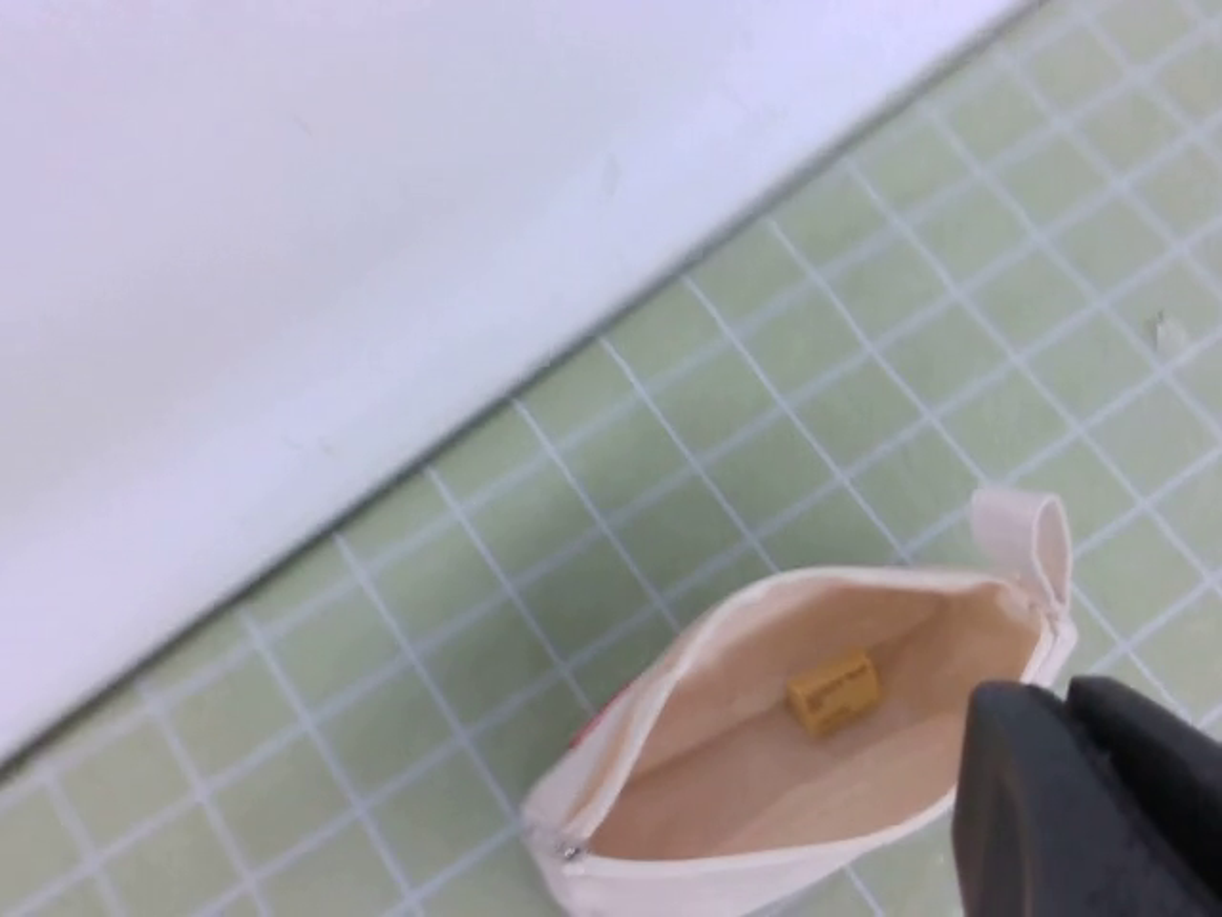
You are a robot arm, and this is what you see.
Please tell me how long the small tan-yellow eraser at (835,694) is. Answer in inches. Leave out the unit.
=> 1.5
Could you tell me the width of the small tan-yellow eraser at (835,694)? Answer in inches. Leave out the unit.
=> 1.0
How far is the small tan-yellow eraser at (835,694) from where the picture was taken? Answer in inches. Leave out the unit.
=> 18.5
